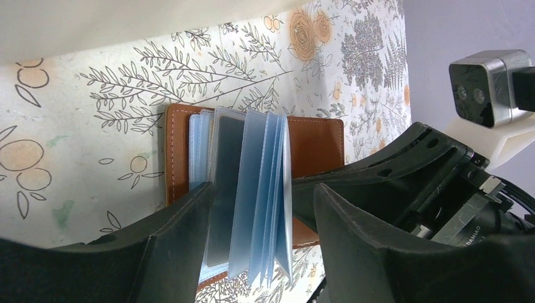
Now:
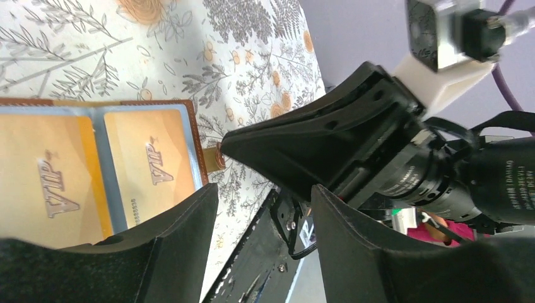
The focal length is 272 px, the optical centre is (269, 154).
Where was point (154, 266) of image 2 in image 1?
on the gripper
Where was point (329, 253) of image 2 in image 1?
on the gripper
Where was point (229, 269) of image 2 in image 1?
[314, 301]
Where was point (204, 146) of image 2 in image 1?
hidden
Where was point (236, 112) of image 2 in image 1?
[346, 149]
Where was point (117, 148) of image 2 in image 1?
hidden
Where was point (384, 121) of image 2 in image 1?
moved
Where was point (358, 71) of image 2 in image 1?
moved
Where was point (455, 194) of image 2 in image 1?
out of view
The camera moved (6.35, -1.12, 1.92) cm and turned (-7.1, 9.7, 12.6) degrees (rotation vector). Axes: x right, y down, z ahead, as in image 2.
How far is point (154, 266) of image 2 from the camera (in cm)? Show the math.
Match in image 1: it moves with the camera, so can't triangulate
Estimated depth ≈ 6.6 cm
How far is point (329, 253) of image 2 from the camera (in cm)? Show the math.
Match in image 1: it moves with the camera, so can't triangulate
Estimated depth ≈ 10.6 cm
